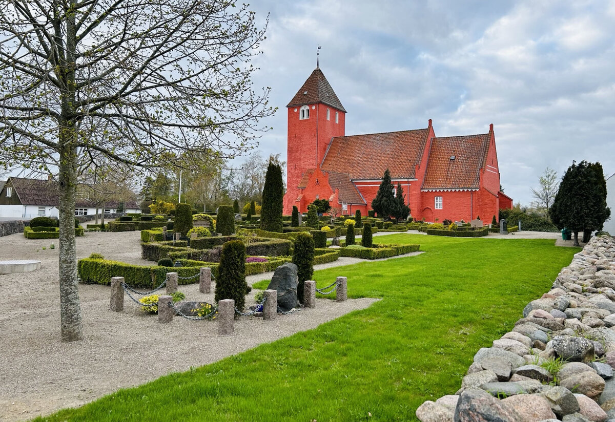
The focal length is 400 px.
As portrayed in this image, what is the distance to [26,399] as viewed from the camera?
385 cm

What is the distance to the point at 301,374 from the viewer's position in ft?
14.5

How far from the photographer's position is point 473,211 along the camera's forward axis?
35281 mm

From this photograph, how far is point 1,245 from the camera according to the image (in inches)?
779

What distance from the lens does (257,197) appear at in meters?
58.1

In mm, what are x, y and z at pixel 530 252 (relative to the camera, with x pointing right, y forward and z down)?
(9198, 16672, 1721)

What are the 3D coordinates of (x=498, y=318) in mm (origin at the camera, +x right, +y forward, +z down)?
(3137, 6648, 1765)

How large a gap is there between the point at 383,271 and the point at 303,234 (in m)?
4.48

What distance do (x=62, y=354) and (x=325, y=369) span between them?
337 centimetres

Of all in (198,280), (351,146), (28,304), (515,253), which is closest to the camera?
(28,304)

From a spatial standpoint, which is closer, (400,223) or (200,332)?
(200,332)

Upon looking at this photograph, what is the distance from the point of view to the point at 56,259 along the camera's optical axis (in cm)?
1510

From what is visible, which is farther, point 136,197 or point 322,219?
point 136,197

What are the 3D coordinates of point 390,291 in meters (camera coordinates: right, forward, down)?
(1.85, 8.97, 1.79)

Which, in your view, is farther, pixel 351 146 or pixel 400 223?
pixel 351 146

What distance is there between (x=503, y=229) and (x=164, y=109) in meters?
28.8

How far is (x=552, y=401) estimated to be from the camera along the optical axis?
288 centimetres

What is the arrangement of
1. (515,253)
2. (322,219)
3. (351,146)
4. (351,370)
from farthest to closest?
(351,146) > (322,219) > (515,253) > (351,370)

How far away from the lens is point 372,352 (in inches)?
200

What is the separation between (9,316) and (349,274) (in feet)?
25.9

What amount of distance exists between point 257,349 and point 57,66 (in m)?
4.12

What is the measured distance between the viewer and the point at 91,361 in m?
4.89

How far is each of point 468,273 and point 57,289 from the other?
35.6ft
